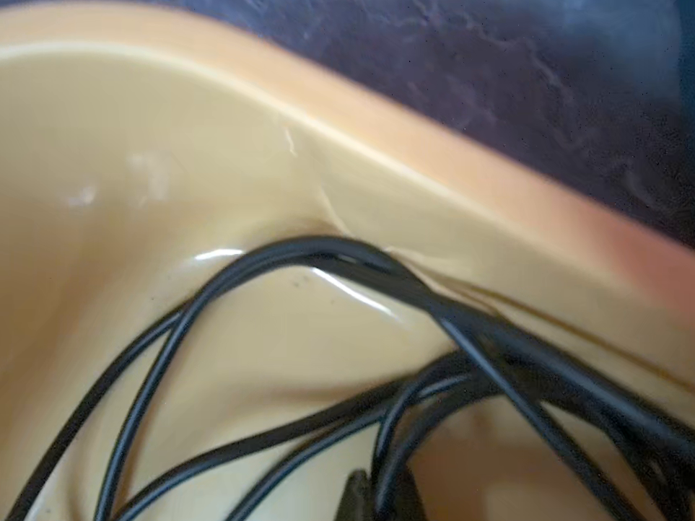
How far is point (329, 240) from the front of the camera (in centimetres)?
9.6

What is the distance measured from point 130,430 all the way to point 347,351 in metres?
0.049

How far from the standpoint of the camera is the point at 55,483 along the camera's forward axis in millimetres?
113

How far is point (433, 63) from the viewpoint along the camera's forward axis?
0.370ft

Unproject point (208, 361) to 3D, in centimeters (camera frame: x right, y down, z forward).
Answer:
(-3.0, 2.0, 11.1)

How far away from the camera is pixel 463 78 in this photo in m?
0.111

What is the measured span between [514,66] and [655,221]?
4.5cm

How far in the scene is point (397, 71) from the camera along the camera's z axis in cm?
11.4

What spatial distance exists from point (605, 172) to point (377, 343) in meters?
0.062

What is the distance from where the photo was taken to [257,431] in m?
0.108

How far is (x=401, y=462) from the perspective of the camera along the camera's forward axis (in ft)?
0.306

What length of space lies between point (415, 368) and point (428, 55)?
6.8 cm

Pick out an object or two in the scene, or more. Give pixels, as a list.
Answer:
- black cord (309, 248)

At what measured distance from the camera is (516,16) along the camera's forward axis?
0.363ft

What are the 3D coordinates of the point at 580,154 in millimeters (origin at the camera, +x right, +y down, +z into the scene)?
(53, -23, 106)
